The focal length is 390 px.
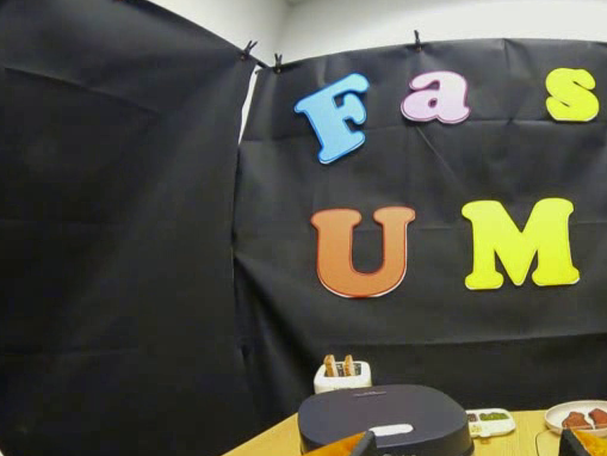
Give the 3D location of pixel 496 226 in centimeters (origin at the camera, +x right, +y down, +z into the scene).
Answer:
(55.2, -1.4, 99.8)

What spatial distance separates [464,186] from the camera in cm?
107.1

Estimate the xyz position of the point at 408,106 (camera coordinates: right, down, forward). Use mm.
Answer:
(315, -467, 1200)

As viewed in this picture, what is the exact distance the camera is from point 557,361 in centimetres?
82.2

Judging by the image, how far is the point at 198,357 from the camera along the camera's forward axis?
1.124 m

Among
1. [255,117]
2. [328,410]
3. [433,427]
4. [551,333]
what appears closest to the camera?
[433,427]

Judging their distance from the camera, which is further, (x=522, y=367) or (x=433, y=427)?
(x=522, y=367)

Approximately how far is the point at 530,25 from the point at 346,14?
0.953 m

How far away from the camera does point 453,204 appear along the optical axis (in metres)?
1.069

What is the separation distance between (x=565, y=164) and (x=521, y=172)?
14.6 centimetres

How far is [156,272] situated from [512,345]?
1.080 metres

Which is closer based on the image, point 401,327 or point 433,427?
point 433,427

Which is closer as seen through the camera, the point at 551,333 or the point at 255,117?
the point at 551,333

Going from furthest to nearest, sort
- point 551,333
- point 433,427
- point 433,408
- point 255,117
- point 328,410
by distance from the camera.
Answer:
point 255,117 > point 551,333 > point 328,410 > point 433,408 > point 433,427

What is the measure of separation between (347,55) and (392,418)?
1428 mm

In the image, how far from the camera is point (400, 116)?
121.6 centimetres

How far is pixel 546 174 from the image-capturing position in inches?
37.91

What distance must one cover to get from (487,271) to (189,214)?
0.952 meters

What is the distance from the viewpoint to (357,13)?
5.669ft

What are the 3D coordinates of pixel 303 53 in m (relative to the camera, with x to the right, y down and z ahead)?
(-0.095, -0.945, 1.705)

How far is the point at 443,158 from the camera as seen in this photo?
3.675 ft

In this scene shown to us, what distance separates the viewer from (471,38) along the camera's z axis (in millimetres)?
1267

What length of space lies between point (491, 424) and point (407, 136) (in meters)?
0.990
